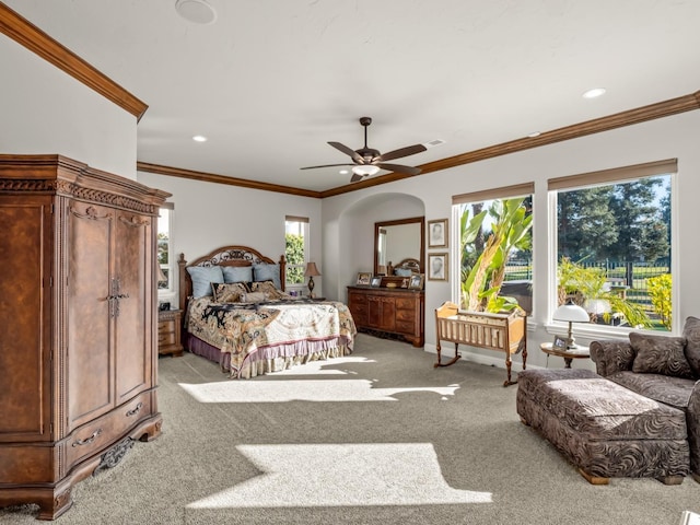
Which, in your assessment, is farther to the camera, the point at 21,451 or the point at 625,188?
the point at 625,188

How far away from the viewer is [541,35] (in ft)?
7.93

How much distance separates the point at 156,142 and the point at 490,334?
447 centimetres

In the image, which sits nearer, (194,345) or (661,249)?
(661,249)

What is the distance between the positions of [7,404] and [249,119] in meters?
2.95

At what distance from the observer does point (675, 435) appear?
7.38 ft

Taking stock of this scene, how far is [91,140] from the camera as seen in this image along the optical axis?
2.97m

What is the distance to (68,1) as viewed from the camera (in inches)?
82.6

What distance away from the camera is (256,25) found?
2307 mm

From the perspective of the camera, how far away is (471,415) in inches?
129

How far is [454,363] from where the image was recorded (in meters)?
4.95

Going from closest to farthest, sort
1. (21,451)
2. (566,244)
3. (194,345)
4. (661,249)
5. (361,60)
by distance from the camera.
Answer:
1. (21,451)
2. (361,60)
3. (661,249)
4. (566,244)
5. (194,345)

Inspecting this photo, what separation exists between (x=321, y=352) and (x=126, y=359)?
2.86 meters

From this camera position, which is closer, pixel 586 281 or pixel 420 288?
pixel 586 281

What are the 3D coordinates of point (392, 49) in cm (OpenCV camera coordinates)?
(28, -143, 257)

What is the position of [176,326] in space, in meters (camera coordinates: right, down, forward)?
(-2.43, 0.90, 5.37)

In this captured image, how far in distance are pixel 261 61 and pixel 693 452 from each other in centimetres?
371

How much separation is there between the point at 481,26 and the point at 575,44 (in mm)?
702

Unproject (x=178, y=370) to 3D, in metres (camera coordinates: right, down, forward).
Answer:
(-2.08, 1.31, 4.66)

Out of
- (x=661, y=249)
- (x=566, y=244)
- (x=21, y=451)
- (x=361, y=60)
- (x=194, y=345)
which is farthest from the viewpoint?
(x=194, y=345)

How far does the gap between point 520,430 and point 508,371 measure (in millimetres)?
1274

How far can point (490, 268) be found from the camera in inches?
205

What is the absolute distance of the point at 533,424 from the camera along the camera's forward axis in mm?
2896
